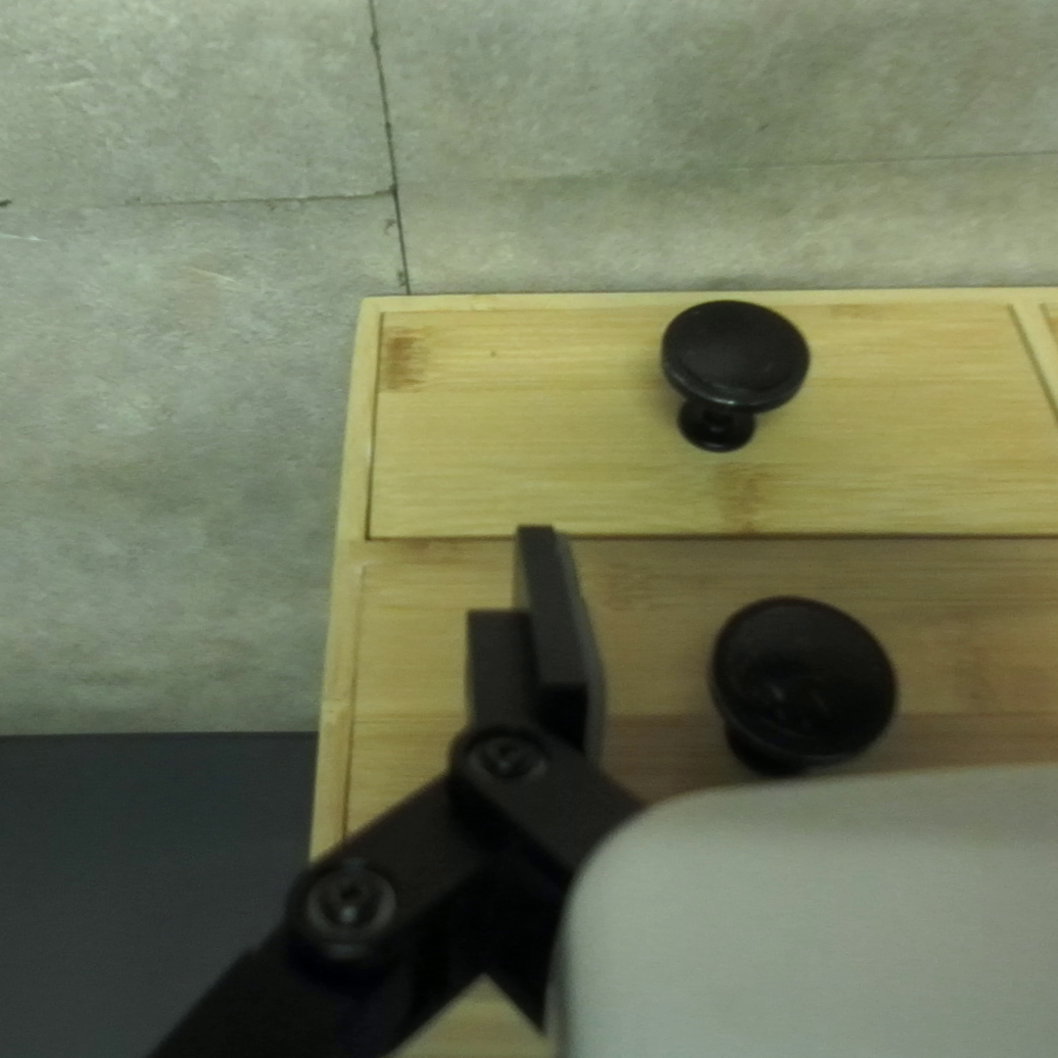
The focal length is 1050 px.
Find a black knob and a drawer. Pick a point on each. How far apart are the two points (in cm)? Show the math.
Black knob: at (735, 354), depth ≈ 22.3 cm
Drawer: at (525, 406), depth ≈ 24.5 cm
Difference in the image plane ≈ 4.3 cm
Depth difference = 24.5 - 22.3 = 2.2 cm
Total distance = √(difference in the image plane² + depth difference²) = √(4.3² + 2.2²) = 4.8 cm
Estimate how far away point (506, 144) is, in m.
0.236
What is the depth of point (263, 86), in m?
0.226
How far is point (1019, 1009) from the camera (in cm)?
6.4
